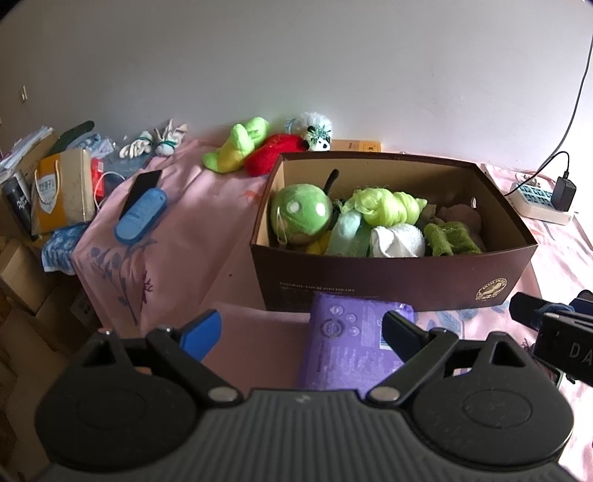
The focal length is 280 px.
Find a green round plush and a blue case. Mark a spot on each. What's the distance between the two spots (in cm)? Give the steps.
Green round plush: at (300, 212), depth: about 31.6 cm
Blue case: at (141, 214), depth: about 47.1 cm
Difference across the image: about 31.9 cm
Depth difference = 47.1 - 31.6 = 15.5 cm
Straight-line distance = sqrt(difference across the image^2 + depth difference^2) = sqrt(31.9^2 + 15.5^2) = 35.5 cm
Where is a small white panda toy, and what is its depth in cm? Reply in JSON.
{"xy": [317, 132], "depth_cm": 60.4}
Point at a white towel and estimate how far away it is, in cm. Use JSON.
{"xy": [398, 241], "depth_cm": 28.3}
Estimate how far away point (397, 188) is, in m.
0.429
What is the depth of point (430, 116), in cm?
58.3
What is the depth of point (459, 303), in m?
0.295
